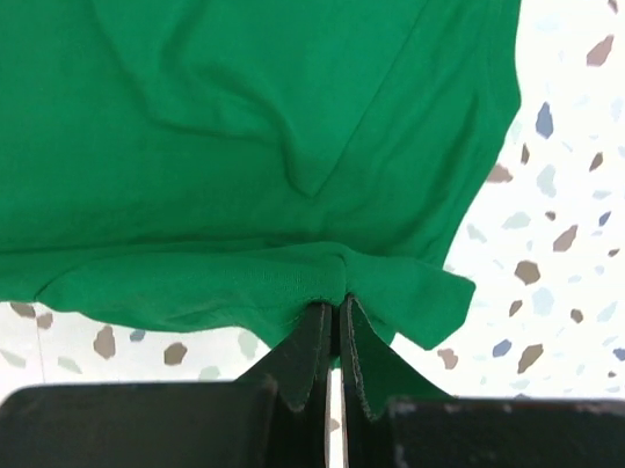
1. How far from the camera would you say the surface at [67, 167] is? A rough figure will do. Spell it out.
Twenty-four centimetres.
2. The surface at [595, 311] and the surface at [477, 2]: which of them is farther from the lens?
The surface at [595, 311].
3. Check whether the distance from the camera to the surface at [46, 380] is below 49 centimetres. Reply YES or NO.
YES.
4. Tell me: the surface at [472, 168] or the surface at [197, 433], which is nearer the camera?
The surface at [197, 433].
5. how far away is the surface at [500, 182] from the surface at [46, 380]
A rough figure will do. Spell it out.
Thirty centimetres.
